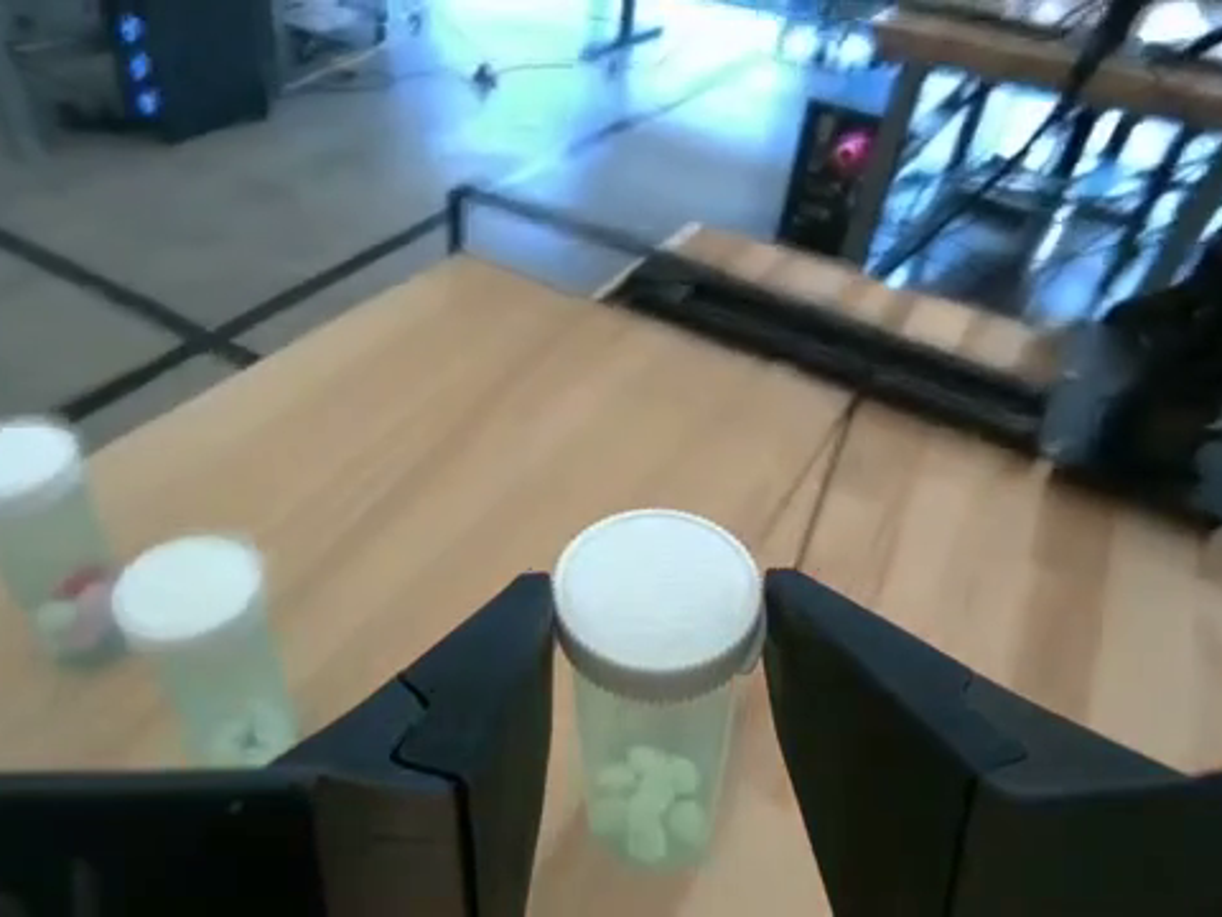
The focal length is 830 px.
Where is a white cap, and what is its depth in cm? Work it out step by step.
Location: (655, 582)
Opposite edges: (556, 604), (759, 604)
Size in the image = 759 − 556 = 203 px
Actual size ≈ 2.4 cm
Distance from the camera = focal length × actual size / size in the image = 830 × 2.4 / 203 = 9.8 cm
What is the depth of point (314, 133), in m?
3.033
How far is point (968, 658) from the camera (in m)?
0.415
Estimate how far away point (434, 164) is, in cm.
289.5
